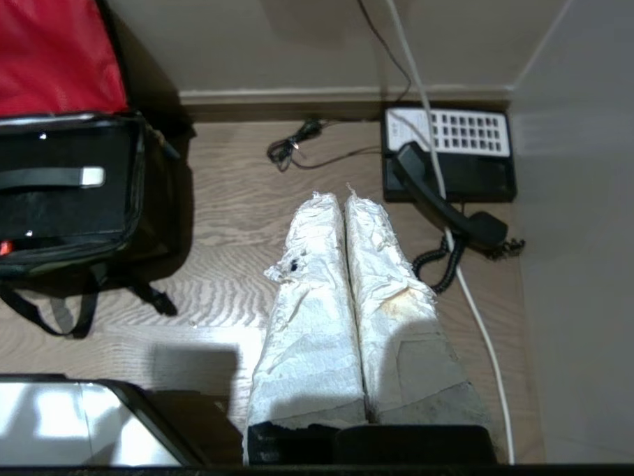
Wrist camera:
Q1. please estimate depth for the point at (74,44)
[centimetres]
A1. 58.9 cm

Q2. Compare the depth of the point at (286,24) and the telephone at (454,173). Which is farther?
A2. the telephone at (454,173)

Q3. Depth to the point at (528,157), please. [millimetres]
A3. 712 mm

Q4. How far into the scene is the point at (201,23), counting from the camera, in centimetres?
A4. 61.8 cm

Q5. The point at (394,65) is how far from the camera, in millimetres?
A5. 703 mm

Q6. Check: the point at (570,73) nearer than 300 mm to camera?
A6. no

